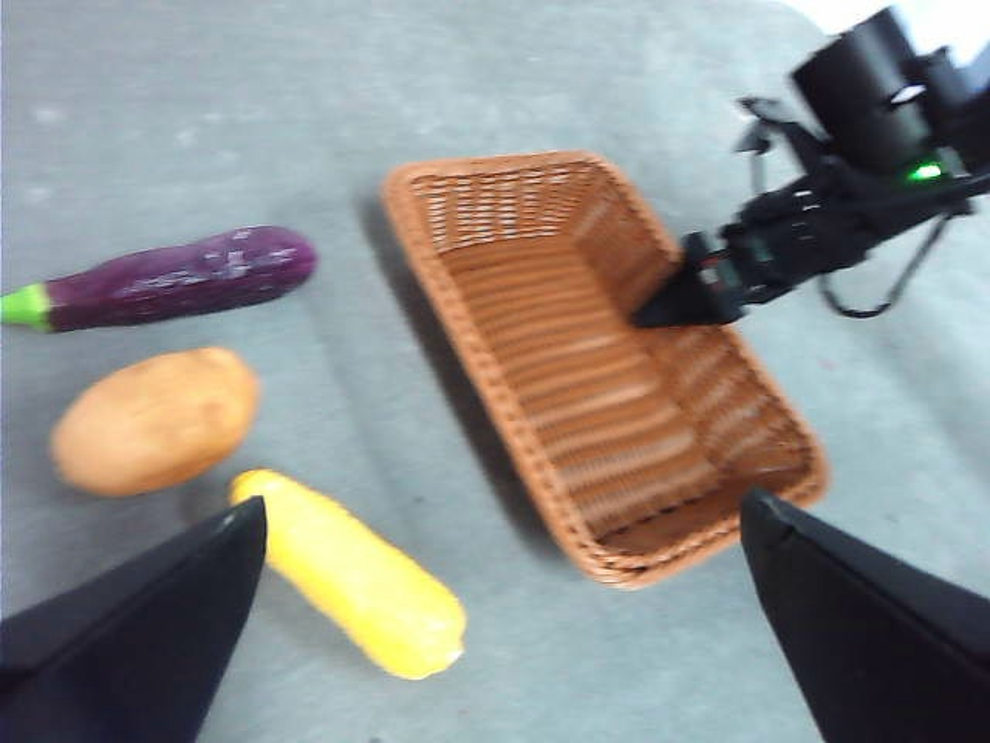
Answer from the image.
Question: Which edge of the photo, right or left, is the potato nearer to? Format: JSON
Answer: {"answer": "left"}

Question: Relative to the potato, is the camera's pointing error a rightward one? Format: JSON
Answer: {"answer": "yes"}

